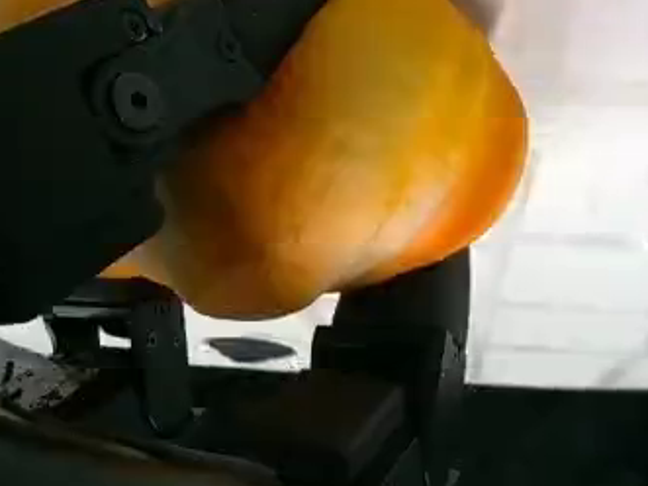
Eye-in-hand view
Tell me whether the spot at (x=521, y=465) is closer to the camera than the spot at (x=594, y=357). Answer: No.
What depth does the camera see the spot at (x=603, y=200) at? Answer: 8.7in.
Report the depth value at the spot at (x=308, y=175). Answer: 4.0in.
